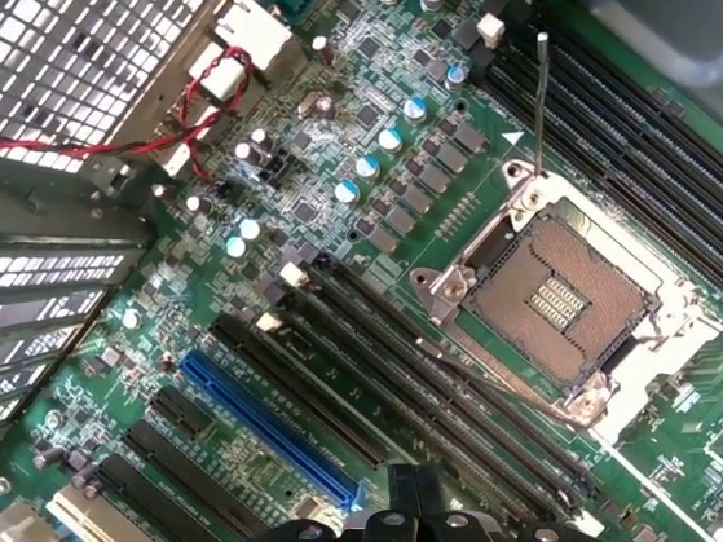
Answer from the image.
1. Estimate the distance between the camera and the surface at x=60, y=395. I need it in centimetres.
Approximately 22.5 centimetres.
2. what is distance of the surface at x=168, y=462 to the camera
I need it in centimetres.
Approximately 21.2 centimetres.
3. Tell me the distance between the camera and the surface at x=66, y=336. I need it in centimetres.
Approximately 21.3 centimetres.
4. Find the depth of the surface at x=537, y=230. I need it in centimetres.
Approximately 20.0 centimetres.
